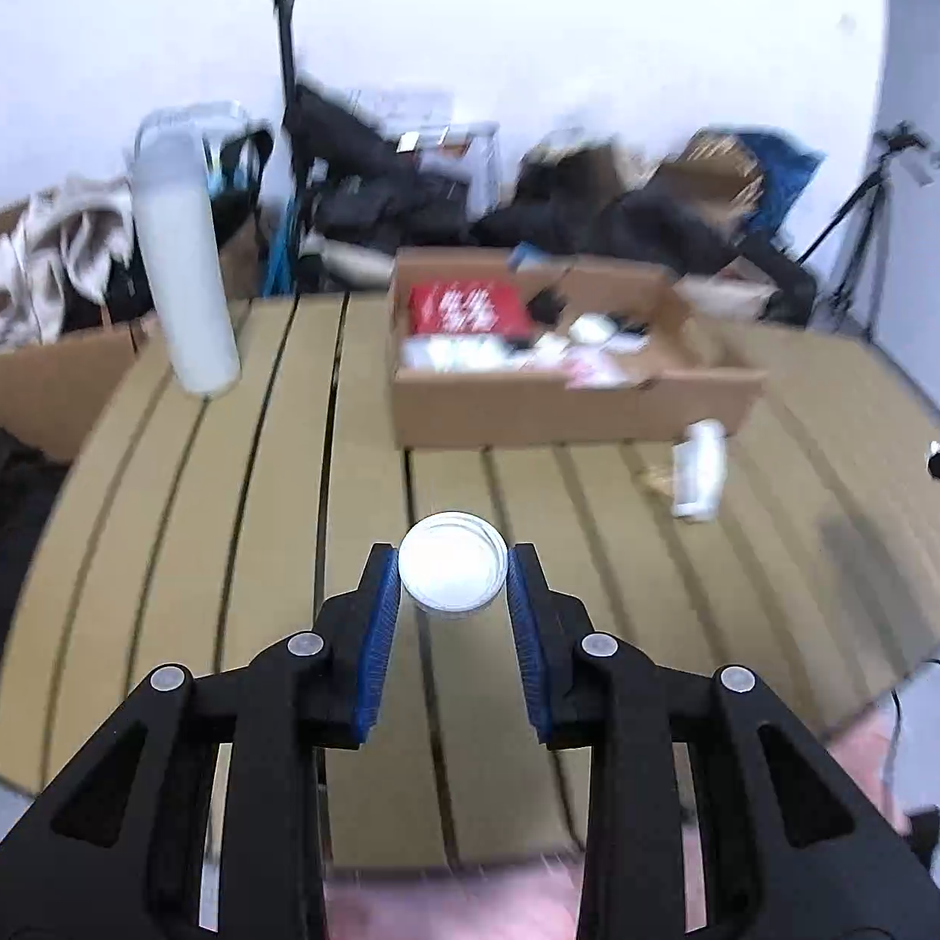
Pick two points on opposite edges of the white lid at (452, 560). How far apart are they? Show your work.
True size ≈ 2.9 cm
Edges: (452, 512), (452, 615)
Size in the image = 615 - 512 = 103 px
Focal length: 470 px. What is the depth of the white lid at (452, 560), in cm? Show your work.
Distance from the camera = focal length × true size / size in the image = 470 × 2.9 / 103 = 13.2 cm
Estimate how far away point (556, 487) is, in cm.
32.8
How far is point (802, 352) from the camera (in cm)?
54.3
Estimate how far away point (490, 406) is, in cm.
32.1
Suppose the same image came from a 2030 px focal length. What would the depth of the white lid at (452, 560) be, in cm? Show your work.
Distance from the camera = focal length × true size / size in the image = 2030 × 2.9 / 103 = 57.2 cm
